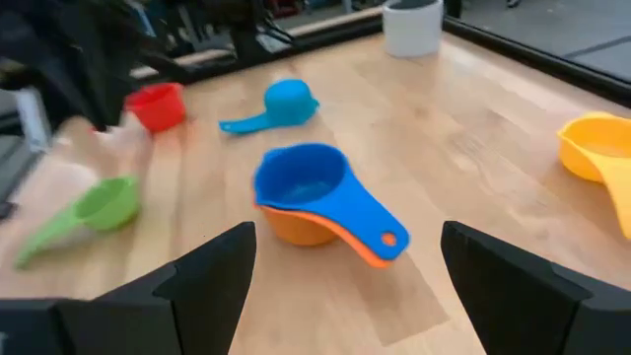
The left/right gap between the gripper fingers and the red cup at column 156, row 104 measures 24 cm to the left.
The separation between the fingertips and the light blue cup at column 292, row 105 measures 33 cm.
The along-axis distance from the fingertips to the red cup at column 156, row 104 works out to 36 cm.
